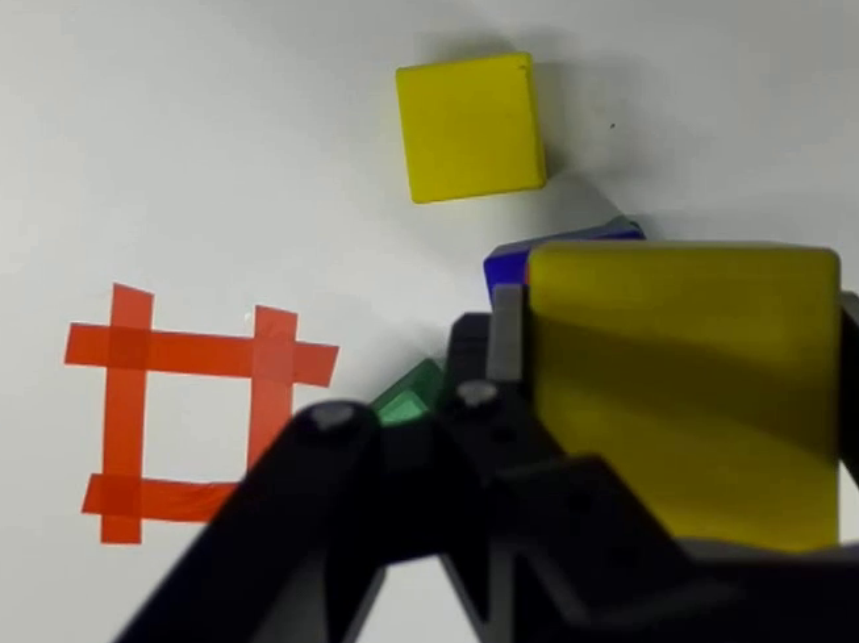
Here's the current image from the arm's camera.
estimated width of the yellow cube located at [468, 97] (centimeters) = 5
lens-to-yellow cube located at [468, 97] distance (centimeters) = 32
